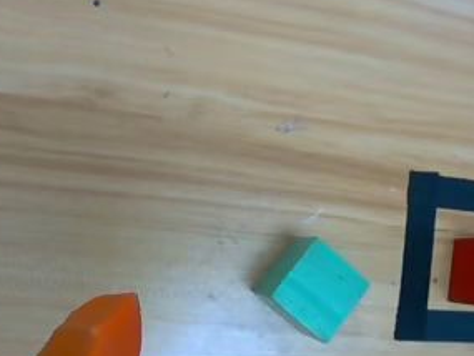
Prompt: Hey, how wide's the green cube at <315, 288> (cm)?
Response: 4.8 cm

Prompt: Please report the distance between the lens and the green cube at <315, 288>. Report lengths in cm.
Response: 34.0 cm

